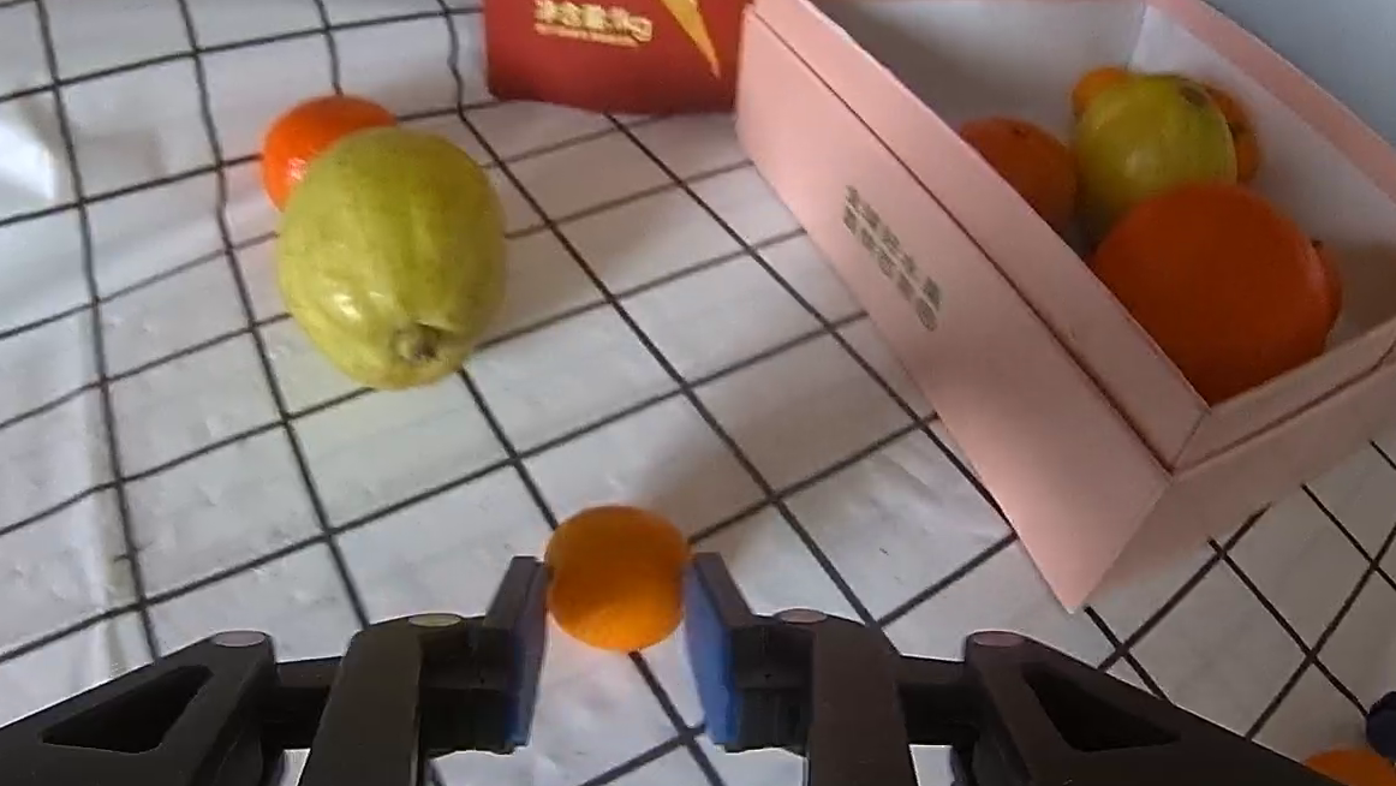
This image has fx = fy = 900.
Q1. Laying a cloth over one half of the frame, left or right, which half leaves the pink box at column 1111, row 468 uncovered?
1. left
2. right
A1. 1

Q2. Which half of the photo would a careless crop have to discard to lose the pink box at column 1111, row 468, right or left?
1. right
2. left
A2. 1

